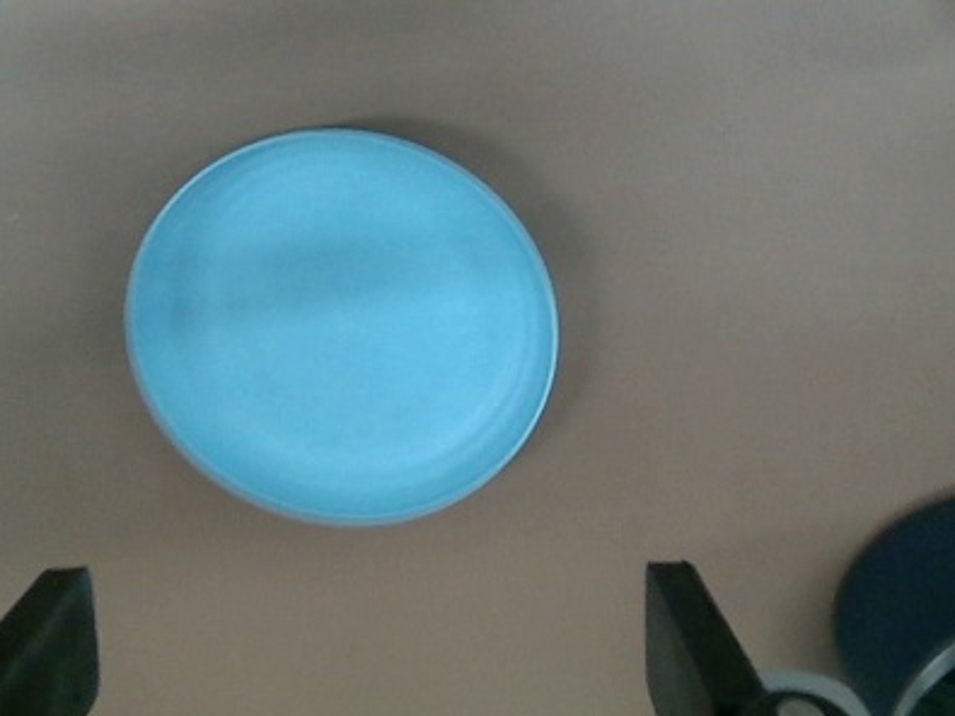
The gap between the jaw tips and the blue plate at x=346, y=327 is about 0.290 metres.
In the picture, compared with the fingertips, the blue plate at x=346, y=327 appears higher.
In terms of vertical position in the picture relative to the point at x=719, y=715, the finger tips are further up.
